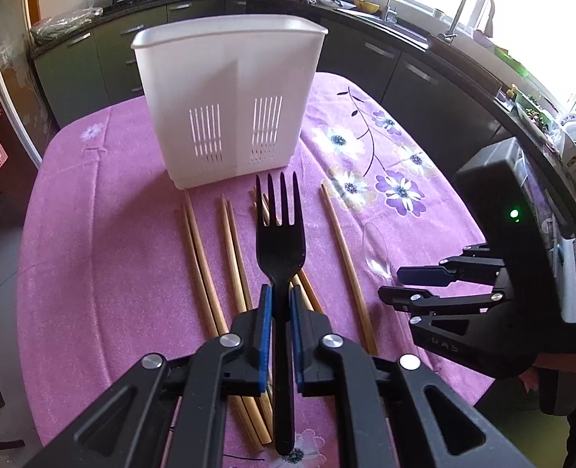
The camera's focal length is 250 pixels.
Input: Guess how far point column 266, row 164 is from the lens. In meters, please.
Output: 0.258
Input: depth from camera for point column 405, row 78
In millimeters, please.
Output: 663
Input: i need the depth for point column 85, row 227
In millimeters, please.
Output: 201
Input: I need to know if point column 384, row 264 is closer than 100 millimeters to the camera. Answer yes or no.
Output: no
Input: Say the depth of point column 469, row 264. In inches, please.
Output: 6.2
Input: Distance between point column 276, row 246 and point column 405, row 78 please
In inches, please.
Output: 33.9
